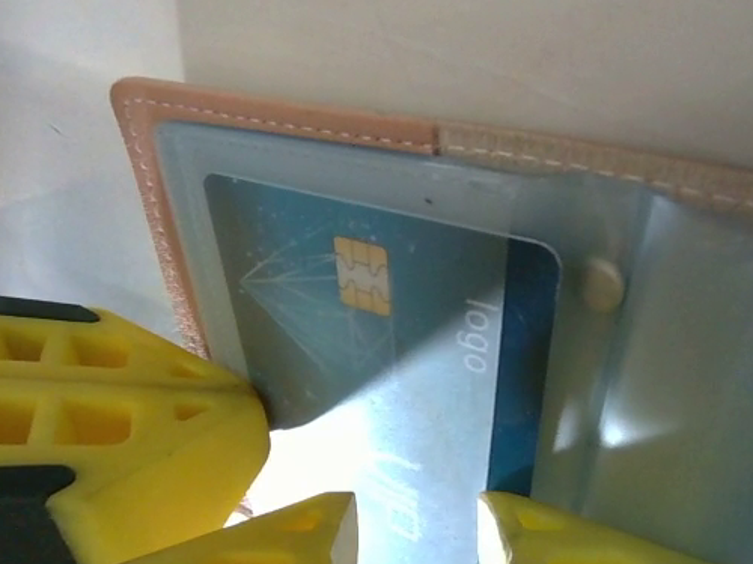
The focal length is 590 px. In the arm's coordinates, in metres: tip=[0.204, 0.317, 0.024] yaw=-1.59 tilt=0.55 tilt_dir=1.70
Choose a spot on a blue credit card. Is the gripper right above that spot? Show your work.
Blue credit card: pixel (413, 321)
Spot straight below the gripper: (434, 503)
Offset right in the picture ≈ -0.003 m
Offset up in the picture ≈ 0.035 m
Picture right, in the arm's axes = (cos(yaw), sin(yaw)) = (cos(-1.59), sin(-1.59)) = (-0.019, -1.000)
Picture up, in the arm's axes = (-sin(yaw), cos(yaw)) = (1.000, -0.019)
Move = offset right · picture right + offset up · picture up = -0.003 · (-0.019, -1.000) + 0.035 · (1.000, -0.019) = (0.035, 0.002) m
Goal = tip + move = (0.204, 0.317) + (0.035, 0.002) = (0.239, 0.319) m
Length of the move = √(0.035² + 0.002²) = 0.035 m
Lined up (within 0.02 m)? 0.035 ≥ 0.02, so no
